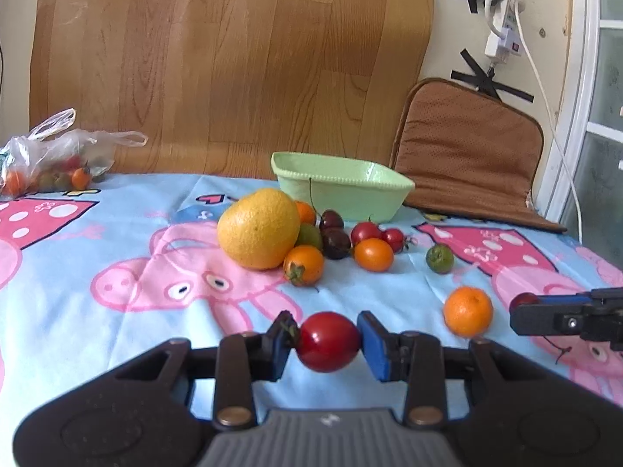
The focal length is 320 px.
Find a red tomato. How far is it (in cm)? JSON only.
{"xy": [328, 340], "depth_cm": 13.1}
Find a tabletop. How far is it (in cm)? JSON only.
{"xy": [104, 336], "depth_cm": 15.5}
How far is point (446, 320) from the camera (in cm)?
21.9
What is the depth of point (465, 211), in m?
0.482
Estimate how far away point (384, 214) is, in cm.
39.1
